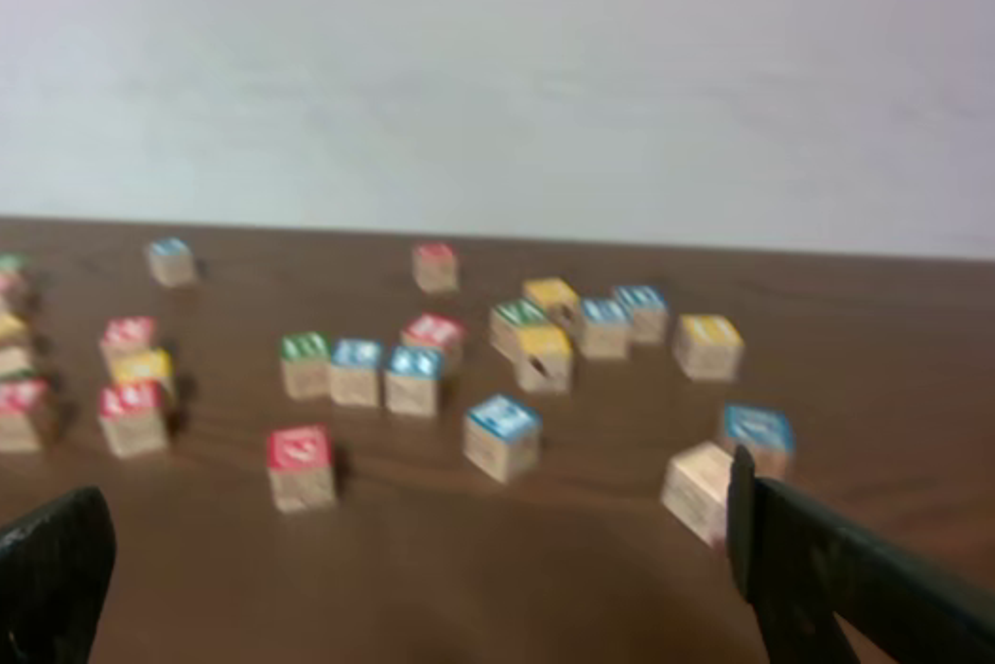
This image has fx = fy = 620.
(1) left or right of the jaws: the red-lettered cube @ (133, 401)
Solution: left
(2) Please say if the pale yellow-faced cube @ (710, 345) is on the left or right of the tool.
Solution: right
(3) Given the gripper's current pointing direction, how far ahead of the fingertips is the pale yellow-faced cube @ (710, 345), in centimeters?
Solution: around 29.2 centimeters
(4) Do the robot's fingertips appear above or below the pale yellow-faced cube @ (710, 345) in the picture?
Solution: below
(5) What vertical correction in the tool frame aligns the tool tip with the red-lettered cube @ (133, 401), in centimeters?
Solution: down by 11.7 centimeters
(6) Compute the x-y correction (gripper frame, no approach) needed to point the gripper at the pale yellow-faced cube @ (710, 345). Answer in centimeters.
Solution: right by 19.3 centimeters; down by 11.1 centimeters
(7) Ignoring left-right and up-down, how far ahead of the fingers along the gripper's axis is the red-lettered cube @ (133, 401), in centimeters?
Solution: around 22.9 centimeters
